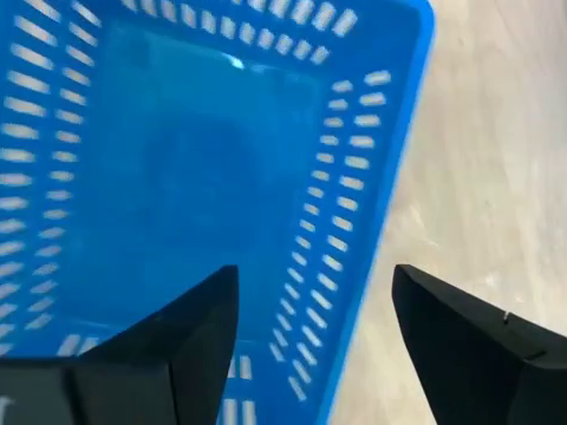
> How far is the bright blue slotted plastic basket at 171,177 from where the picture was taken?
0.150 m, roughly.
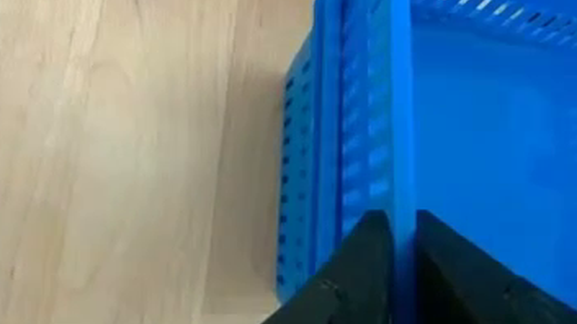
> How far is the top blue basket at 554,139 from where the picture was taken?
0.187 m, roughly.
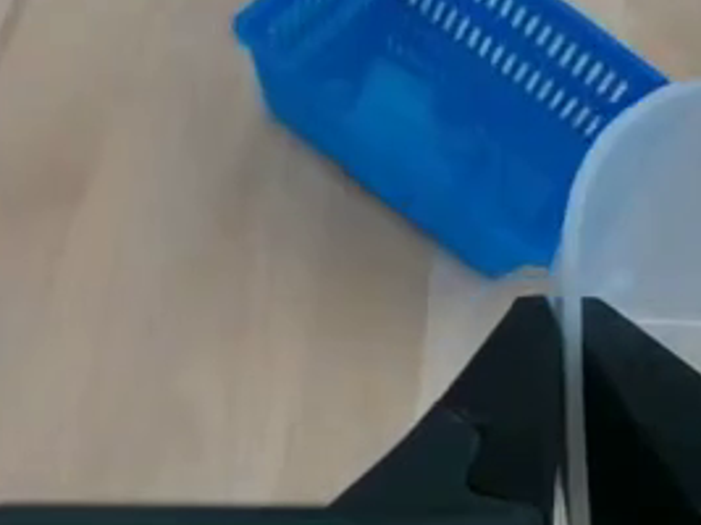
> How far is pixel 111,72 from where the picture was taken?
0.366 m, roughly.
